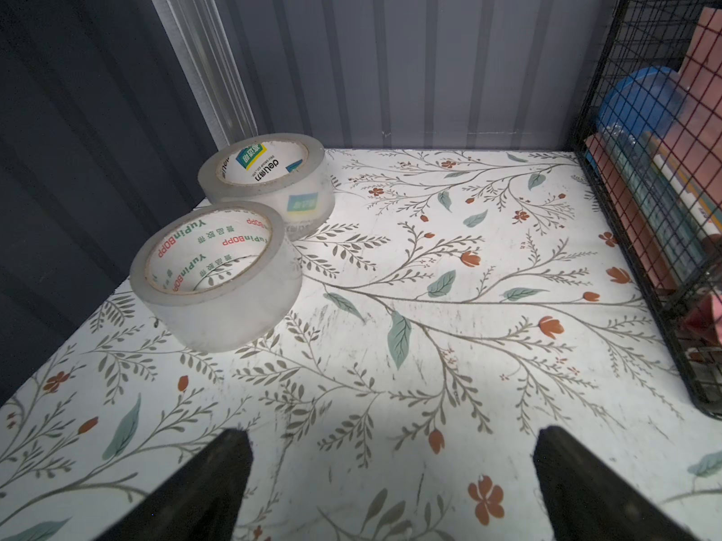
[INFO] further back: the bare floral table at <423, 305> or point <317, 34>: Point <317, 34>.
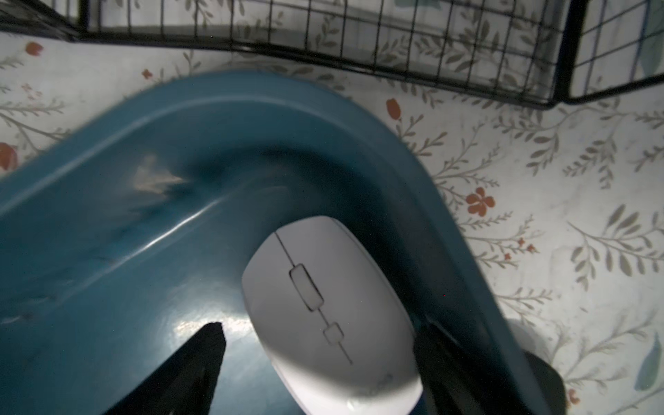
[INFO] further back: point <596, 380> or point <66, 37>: Point <596, 380>.
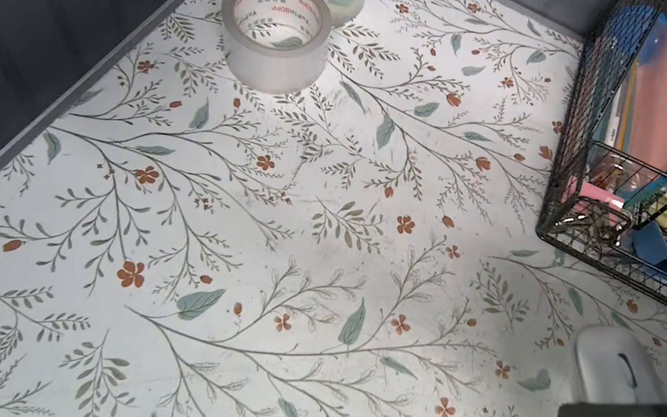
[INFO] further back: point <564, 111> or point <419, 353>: Point <564, 111>.
